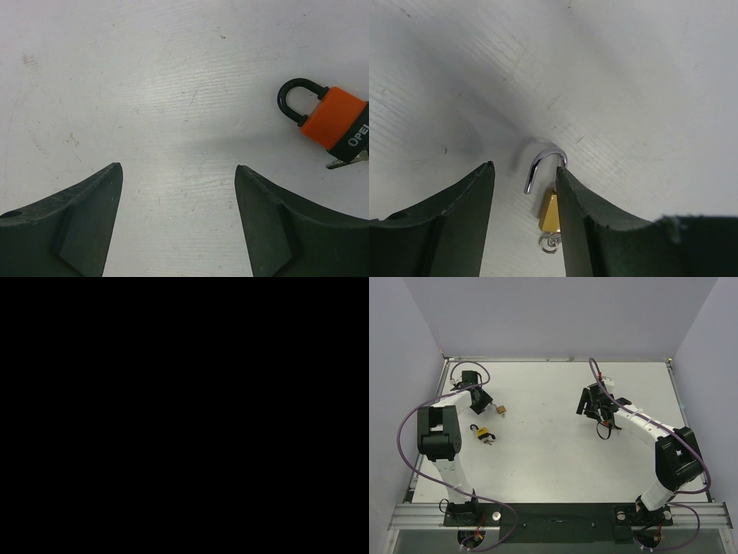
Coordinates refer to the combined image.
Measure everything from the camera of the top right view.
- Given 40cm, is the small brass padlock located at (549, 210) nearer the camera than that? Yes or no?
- Yes.
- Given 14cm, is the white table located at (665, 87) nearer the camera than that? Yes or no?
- No.
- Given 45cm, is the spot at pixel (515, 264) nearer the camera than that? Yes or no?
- Yes.
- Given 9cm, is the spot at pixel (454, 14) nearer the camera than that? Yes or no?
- No.
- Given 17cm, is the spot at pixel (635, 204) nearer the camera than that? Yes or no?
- No.
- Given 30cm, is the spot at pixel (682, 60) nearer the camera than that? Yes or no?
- Yes.
